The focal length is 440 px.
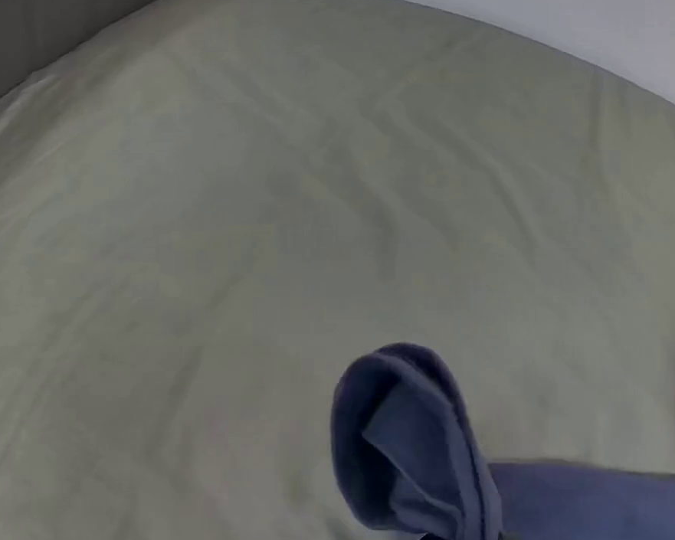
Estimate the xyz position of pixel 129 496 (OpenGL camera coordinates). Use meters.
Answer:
(-0.141, -0.131, -0.237)

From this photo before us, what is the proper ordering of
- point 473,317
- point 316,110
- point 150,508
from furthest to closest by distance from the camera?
point 316,110 > point 473,317 > point 150,508

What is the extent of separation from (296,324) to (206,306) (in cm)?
7.2

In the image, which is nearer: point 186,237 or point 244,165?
point 186,237

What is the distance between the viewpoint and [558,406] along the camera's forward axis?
0.29 m

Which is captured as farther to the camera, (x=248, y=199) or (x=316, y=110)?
(x=316, y=110)

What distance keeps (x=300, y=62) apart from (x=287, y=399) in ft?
1.65

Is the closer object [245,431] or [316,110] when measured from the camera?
[245,431]

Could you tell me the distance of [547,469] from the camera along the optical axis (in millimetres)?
248

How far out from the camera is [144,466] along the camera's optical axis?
0.25 m

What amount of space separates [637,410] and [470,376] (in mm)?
156

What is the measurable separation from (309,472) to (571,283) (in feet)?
0.97

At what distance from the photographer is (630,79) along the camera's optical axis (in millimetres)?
863

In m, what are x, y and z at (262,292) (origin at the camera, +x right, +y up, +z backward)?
(-0.059, -0.016, -0.342)

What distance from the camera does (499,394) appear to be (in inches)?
11.60

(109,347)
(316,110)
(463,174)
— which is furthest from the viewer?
(316,110)

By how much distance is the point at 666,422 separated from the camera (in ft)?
0.92

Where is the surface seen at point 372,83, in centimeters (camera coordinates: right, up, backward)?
(3.5, 25.8, -57.8)

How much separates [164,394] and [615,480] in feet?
1.07

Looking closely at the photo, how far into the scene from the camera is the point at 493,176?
466 mm

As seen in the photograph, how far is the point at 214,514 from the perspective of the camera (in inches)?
9.21

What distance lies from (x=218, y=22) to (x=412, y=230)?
60.2 cm

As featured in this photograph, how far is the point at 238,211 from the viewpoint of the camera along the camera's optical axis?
39.8cm
